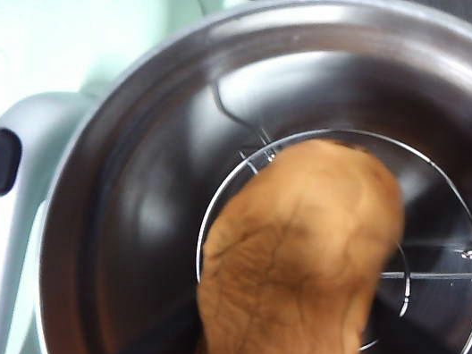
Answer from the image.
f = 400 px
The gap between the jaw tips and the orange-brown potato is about 2.9 centimetres.
